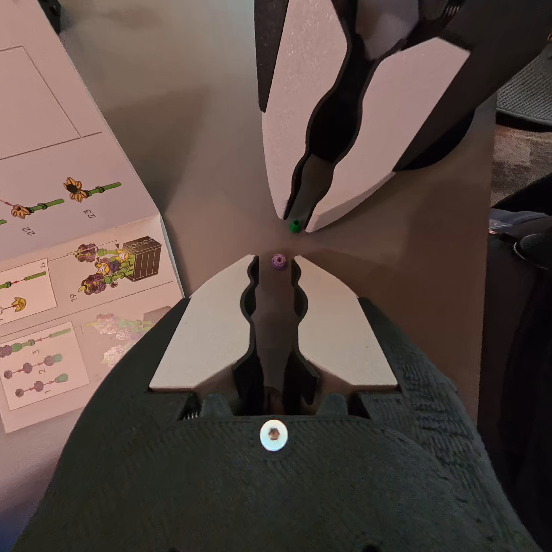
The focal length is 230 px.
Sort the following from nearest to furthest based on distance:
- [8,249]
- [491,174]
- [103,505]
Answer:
[103,505] → [8,249] → [491,174]

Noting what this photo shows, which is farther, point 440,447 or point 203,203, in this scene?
point 203,203

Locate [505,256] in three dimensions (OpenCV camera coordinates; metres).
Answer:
(0.181, -0.016, 0.182)

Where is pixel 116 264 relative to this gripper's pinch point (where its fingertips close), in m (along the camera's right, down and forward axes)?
(-0.100, 0.003, 0.002)

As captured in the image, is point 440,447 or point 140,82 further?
point 140,82

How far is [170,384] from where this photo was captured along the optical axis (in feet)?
0.208

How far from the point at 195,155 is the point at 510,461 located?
0.947ft

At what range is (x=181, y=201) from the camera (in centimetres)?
15.6

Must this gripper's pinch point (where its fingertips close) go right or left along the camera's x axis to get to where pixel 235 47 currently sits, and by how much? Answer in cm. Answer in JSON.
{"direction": "left", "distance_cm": 2.9}

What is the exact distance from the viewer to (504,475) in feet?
0.504

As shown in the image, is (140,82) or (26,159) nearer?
(26,159)

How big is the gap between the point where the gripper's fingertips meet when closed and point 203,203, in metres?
0.064

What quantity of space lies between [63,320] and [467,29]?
228 millimetres

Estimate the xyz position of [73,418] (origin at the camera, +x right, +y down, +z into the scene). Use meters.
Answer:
(-0.121, 0.085, 0.139)

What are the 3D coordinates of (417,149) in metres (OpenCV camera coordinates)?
(0.059, -0.052, 0.096)

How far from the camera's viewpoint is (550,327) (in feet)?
0.478

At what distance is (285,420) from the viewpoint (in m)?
0.052

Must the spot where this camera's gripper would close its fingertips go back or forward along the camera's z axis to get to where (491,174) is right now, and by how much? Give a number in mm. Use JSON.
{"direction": "forward", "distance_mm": 19}

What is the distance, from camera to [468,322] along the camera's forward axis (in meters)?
0.151

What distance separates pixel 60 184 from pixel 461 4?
188 mm

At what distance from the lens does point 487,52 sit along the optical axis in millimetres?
75

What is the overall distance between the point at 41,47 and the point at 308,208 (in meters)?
0.144

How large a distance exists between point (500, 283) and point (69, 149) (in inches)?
11.33

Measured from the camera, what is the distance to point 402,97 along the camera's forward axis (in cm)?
8.8

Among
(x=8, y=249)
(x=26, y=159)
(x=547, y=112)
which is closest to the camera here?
(x=26, y=159)

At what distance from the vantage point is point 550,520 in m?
0.135

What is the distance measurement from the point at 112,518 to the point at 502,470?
0.229 metres
